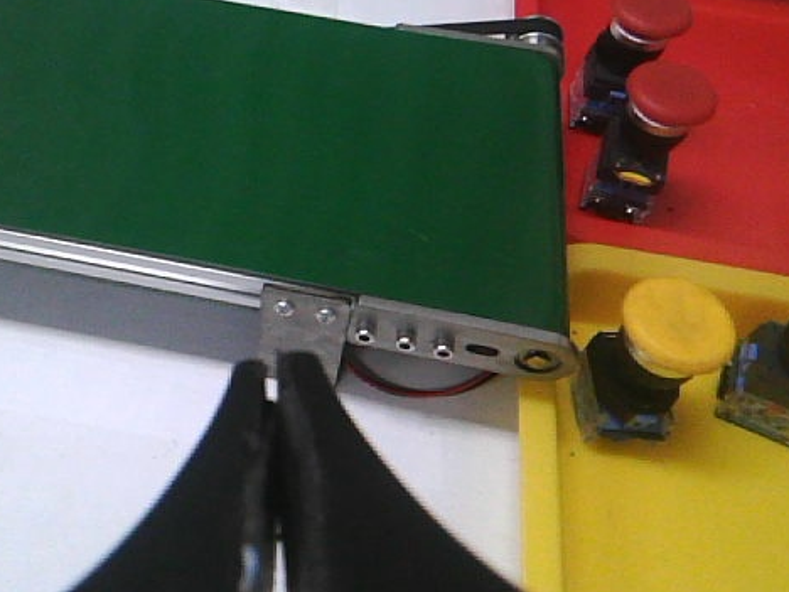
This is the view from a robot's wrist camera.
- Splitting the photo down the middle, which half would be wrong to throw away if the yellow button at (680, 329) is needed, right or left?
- Right.
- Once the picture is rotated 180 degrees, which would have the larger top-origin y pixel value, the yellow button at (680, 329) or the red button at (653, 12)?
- The red button.
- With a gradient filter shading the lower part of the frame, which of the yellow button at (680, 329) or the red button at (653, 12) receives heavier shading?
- The yellow button.
